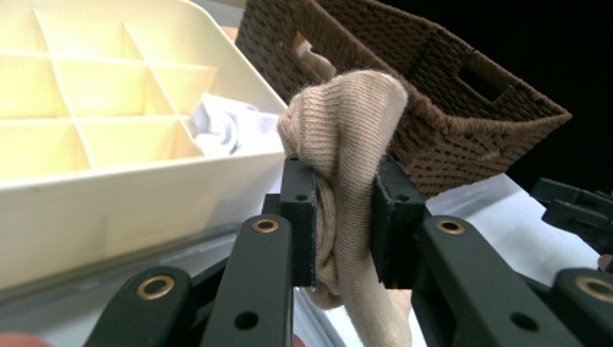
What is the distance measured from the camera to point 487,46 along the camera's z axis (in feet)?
1.873

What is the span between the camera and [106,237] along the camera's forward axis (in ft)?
0.503

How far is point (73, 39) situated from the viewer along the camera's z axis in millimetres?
247

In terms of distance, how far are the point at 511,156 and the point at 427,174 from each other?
0.249m

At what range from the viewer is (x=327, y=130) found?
9.3 centimetres

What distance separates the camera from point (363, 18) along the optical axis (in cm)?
44.6

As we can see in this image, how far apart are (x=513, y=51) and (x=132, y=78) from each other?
1.978ft

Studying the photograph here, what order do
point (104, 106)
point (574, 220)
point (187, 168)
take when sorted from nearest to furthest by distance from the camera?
point (187, 168)
point (104, 106)
point (574, 220)

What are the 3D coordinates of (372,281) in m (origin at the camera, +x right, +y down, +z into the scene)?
(0.021, 0.033, 0.095)

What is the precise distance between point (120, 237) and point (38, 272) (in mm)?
36

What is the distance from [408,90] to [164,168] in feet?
0.534

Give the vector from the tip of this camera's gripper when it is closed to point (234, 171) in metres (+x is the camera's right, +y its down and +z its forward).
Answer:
(-0.048, -0.008, 0.057)

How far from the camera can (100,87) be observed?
0.732 feet

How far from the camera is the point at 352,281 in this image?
0.095 m

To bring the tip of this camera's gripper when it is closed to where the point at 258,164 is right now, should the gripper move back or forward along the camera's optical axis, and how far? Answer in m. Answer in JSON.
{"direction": "forward", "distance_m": 0.065}

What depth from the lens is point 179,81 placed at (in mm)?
256

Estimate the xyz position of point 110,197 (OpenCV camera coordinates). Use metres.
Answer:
(-0.083, 0.010, 0.133)

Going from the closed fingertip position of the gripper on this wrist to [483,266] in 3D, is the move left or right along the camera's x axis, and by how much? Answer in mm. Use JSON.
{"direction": "right", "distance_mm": 22}

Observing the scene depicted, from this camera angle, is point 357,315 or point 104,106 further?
point 104,106

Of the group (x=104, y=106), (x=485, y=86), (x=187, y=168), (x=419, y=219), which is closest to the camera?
(x=419, y=219)

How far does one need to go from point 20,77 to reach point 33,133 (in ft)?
0.205

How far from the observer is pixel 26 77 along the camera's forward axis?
193 mm

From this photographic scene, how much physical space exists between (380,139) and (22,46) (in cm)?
28.4

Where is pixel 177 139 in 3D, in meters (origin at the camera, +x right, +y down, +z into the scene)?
(-0.086, -0.022, 0.210)

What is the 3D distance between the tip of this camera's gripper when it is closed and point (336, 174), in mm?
18

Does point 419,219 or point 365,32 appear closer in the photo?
point 419,219
